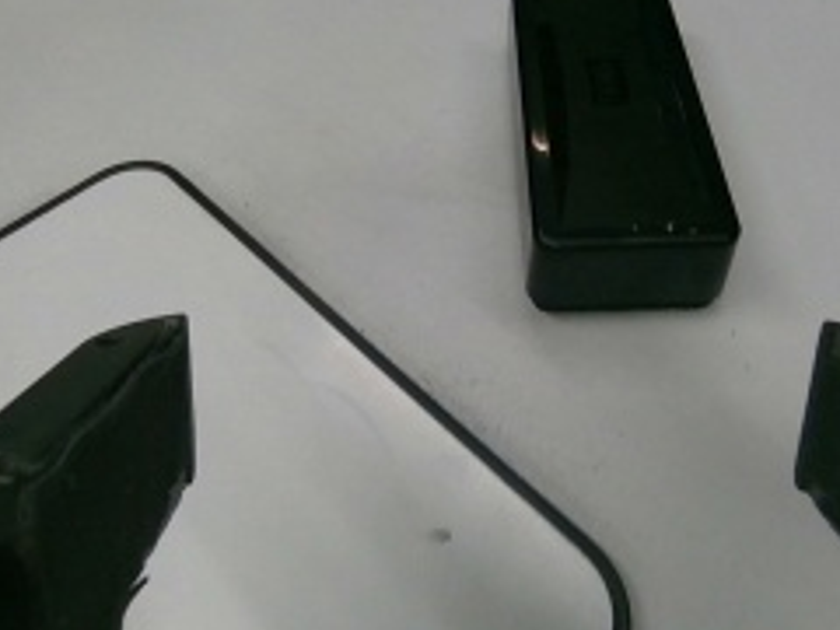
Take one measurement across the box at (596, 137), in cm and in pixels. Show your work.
Actual span ≈ 4.7 cm
Endpoints: (528, 142), (709, 131)
Apparent span = √((709 − 528)² + (142 − 131)²) = 181 px
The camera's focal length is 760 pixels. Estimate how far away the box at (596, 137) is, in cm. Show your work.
Depth = focal length × actual span / apparent span = 760 × 4.7 / 181 = 19.7 cm
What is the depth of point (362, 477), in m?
0.172
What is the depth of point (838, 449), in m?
0.088
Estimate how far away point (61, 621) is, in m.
0.065
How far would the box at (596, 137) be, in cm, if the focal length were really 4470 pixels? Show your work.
Depth = focal length × actual span / apparent span = 4470 × 4.7 / 181 = 116.1 cm
